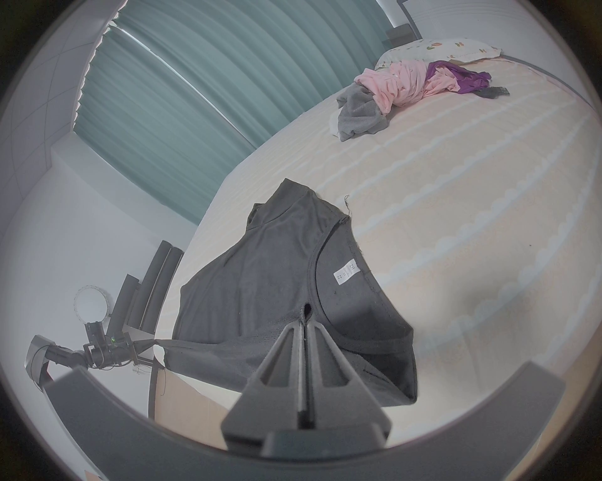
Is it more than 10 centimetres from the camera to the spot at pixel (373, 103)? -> yes
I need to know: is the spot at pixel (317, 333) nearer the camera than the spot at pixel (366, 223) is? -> yes
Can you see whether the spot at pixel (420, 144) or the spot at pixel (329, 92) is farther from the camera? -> spot at pixel (329, 92)
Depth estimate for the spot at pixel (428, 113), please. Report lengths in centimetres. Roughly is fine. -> 24
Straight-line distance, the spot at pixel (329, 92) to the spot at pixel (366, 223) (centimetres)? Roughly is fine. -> 149
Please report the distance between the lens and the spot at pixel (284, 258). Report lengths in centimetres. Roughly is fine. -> 27
